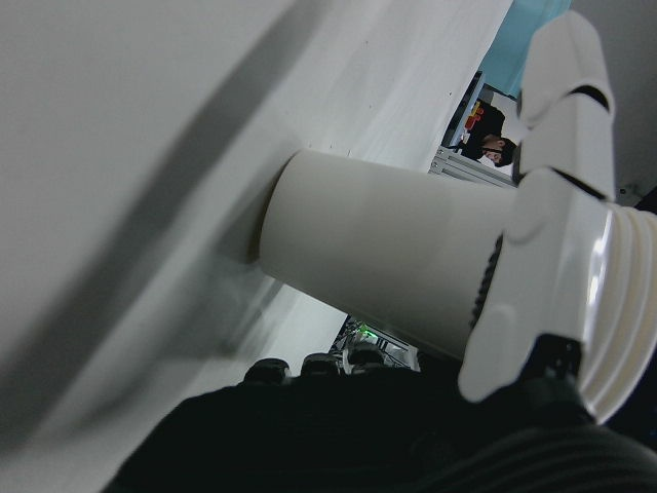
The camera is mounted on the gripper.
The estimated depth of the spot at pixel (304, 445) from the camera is 10 cm.
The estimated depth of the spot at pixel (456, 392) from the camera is 10 cm.
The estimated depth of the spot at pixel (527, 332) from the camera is 8 cm.
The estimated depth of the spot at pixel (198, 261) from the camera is 15 cm.
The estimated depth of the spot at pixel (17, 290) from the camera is 8 cm.
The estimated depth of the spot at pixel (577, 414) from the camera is 8 cm.
